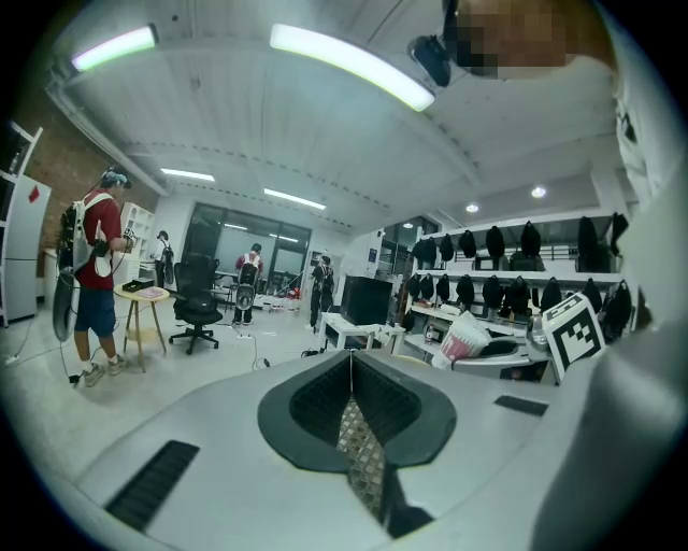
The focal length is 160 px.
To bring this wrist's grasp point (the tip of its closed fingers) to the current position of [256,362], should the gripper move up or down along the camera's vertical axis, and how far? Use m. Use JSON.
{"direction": "down", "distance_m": 1.008}

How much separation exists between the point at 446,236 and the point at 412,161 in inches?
45.29

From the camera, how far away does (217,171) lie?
2.484 metres

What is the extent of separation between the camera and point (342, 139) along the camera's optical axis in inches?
66.03

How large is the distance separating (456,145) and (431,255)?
51.65 inches

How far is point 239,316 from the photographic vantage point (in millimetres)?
2647

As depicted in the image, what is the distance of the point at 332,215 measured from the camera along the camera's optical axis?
13.960 feet

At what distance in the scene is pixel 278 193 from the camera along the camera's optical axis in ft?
8.542

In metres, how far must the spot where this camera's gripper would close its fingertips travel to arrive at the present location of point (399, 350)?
1.903

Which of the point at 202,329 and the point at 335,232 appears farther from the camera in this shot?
the point at 335,232

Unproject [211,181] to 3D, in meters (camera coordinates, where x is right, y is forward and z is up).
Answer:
(-3.186, 2.841, 2.144)

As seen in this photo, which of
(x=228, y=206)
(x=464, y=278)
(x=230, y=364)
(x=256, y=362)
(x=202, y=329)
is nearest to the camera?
(x=464, y=278)

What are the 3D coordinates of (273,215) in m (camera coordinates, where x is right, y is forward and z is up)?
(-2.023, 4.101, 1.567)

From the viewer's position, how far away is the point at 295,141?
178.1 cm

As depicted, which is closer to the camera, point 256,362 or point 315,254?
point 256,362

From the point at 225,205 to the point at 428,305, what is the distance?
5029 millimetres

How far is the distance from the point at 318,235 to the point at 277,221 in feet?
4.100

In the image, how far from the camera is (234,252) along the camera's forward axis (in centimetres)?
386.6

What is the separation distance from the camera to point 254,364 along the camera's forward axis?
1584mm

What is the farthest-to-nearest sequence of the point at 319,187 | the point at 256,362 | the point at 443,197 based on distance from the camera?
1. the point at 319,187
2. the point at 443,197
3. the point at 256,362

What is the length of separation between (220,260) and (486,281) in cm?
520.8

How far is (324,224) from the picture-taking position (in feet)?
15.250

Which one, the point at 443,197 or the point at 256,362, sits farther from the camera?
the point at 443,197

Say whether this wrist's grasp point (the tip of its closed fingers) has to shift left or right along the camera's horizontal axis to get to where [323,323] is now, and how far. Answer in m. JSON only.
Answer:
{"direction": "left", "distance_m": 0.286}

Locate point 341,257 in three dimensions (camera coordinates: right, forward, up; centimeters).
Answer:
(-17.2, 459.5, 43.0)

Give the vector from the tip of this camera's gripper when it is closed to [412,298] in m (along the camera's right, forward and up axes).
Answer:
(0.751, 1.703, -0.249)

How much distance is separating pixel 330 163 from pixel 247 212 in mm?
3036
